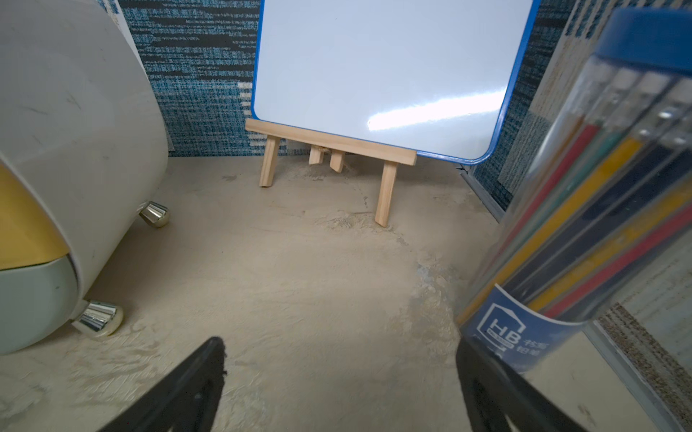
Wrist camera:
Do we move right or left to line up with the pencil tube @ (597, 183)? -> Right.
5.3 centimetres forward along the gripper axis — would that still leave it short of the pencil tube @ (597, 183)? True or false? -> False.
